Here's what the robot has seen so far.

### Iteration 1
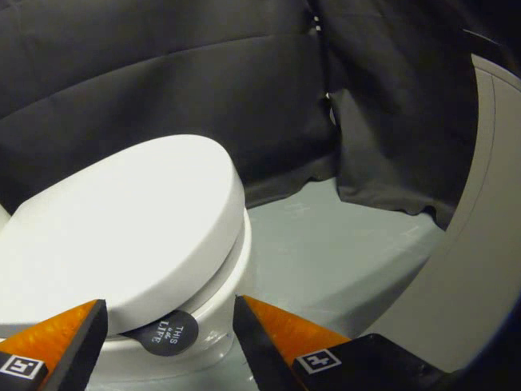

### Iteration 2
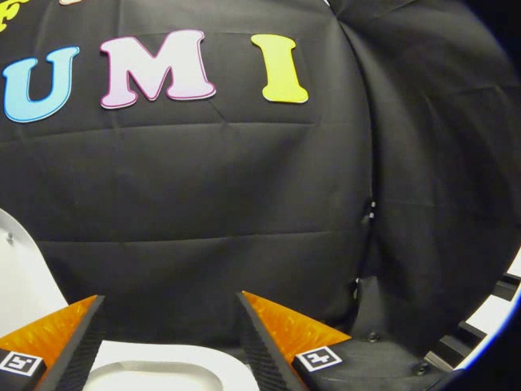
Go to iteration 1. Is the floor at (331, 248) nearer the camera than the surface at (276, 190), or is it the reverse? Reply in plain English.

Looks like the floor at (331, 248).

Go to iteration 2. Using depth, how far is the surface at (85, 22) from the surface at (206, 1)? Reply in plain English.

Somewhere around 48.3 cm.

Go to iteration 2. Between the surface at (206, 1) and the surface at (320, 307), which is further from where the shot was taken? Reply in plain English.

I'd go with the surface at (320, 307).

